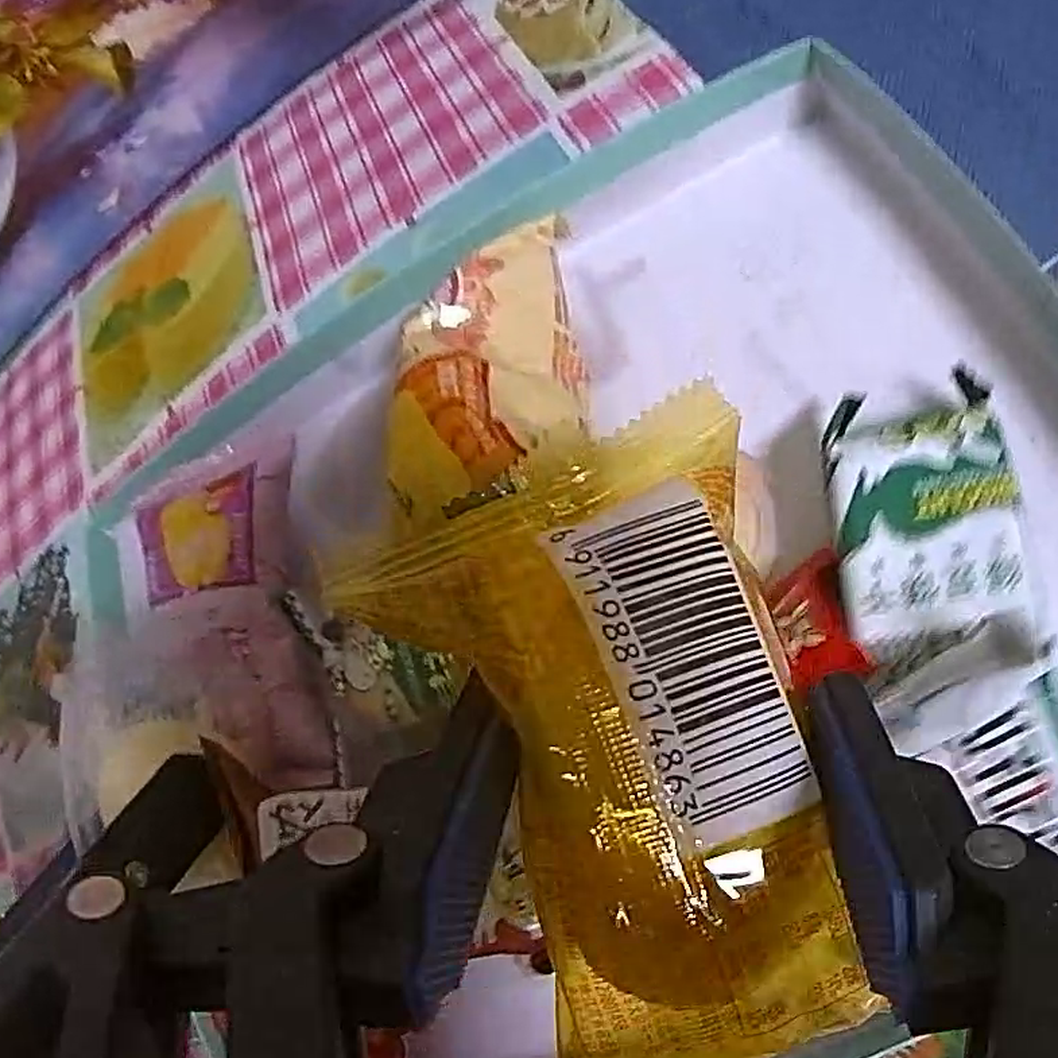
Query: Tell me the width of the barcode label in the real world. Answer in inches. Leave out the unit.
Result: 0.8
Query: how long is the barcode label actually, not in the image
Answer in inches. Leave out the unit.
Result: 1.9
